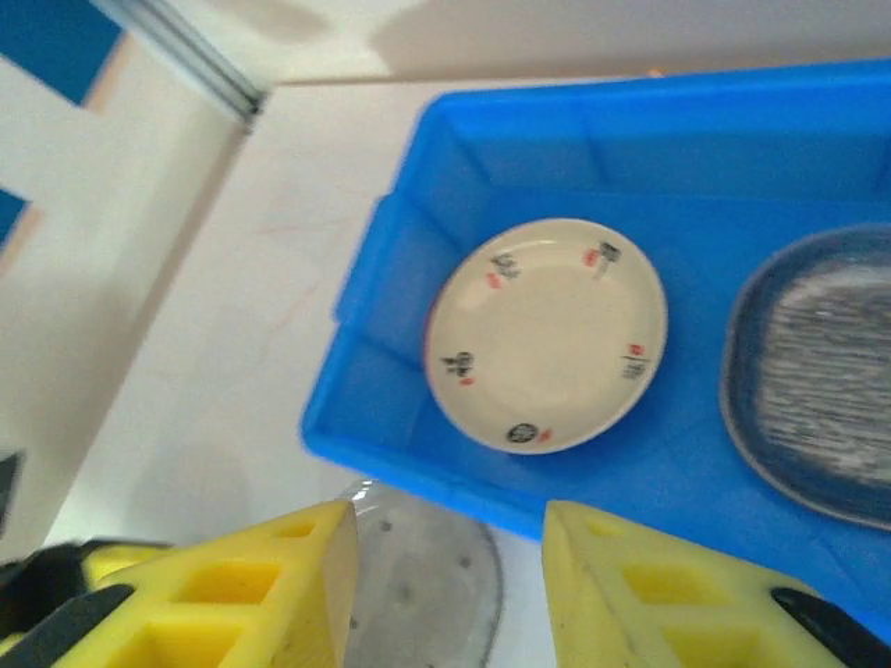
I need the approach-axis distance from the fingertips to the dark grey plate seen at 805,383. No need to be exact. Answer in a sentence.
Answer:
For the fingertips to be even with the dark grey plate seen at 805,383, the arm must advance 17 centimetres.
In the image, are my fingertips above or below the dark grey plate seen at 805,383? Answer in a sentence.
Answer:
The fingertips appear below the dark grey plate seen at 805,383 in the image.
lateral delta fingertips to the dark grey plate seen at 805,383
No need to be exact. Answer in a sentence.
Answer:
The left/right displacement of the dark grey plate seen at 805,383 relative to the tool tip is 18 centimetres to the right.
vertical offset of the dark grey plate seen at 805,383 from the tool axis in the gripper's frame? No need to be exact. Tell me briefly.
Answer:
Go 7 centimetres down.
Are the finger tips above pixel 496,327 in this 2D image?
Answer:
No.
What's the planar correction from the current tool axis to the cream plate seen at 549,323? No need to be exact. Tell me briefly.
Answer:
Go 6 centimetres to the right and 8 centimetres down.
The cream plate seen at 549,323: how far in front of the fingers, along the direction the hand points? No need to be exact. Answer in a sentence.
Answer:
Depth-wise, along the approach, the cream plate seen at 549,323 lies in front of the fingers by 25 centimetres.
